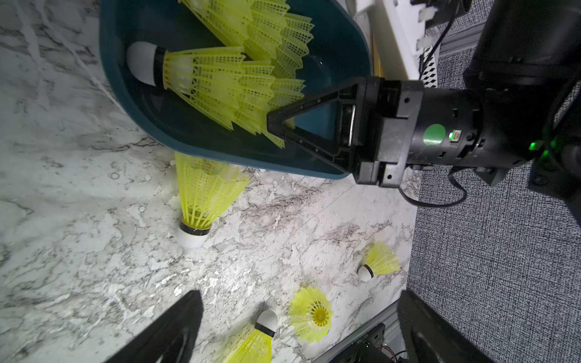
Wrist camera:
Estimate the distance from the fingertips to the stray shuttlecock at (255, 349). No need to be exact. Use a full sentence.
The stray shuttlecock at (255, 349) lies roughly 19 centimeters from the fingertips.

What lateral correction lines the TCP up with the glossy rounded teal storage box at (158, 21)? No need to be exact. Use a full sentence.
The arm's lateral step to align the jaws with the glossy rounded teal storage box is 11 centimeters left.

How far forward of the tool tip is the glossy rounded teal storage box, along the tool axis? No need to be exact. Use a full sentence.
Projected onto the approach axis, the distance from the fingertips to the glossy rounded teal storage box comes to 14 centimeters.

how far in front of the tool tip is the neon yellow shuttlecock at (309, 312), along the approach
No need to be exact. Use a full sentence.
The approach-axis offset between the TCP and the neon yellow shuttlecock at (309, 312) is 13 centimeters.

Is the neon yellow shuttlecock at (309, 312) to the gripper's left or to its right? Use a full sentence.
The lateral correction needed for the neon yellow shuttlecock at (309, 312) is to the right.

Per the end effector's camera, does it need to go up or down to point at the glossy rounded teal storage box? Use a full sentence.
To point right at the glossy rounded teal storage box, the image-frame shift for the gripper is up.

